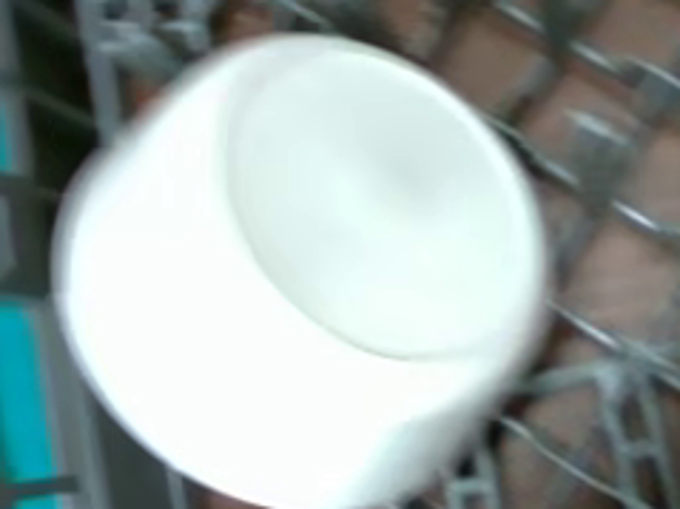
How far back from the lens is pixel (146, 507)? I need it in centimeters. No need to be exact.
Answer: Close to 28 centimeters.
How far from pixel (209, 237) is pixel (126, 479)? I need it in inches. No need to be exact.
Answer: ~5 inches
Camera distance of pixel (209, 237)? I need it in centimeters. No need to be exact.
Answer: Roughly 19 centimeters.
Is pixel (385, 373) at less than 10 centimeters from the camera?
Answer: no
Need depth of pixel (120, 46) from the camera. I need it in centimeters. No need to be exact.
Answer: 33 centimeters or so.
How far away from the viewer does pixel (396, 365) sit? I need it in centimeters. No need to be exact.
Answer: 19 centimeters.
